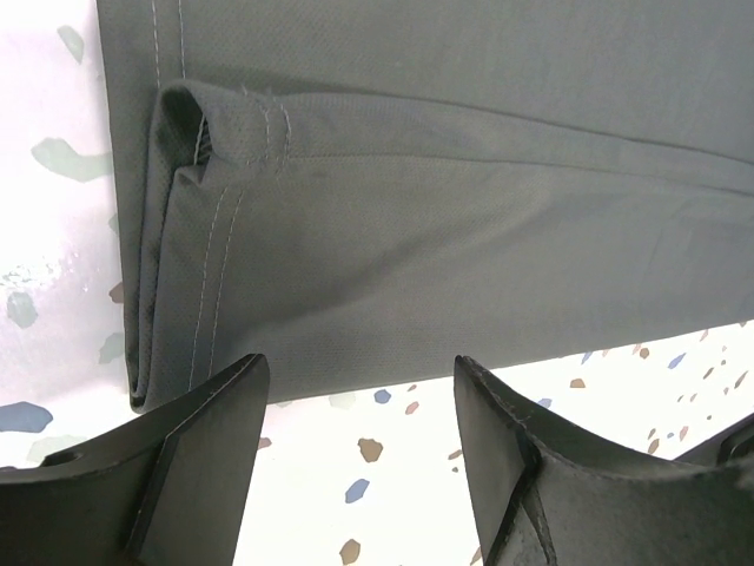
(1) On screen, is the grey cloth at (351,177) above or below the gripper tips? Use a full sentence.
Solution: In the frame, the grey cloth at (351,177) is above the gripper tips.
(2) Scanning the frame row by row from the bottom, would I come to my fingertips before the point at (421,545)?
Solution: No.
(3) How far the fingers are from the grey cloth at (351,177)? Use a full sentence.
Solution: Measured at the fingertips, my distance to the grey cloth at (351,177) is 2.5 inches.
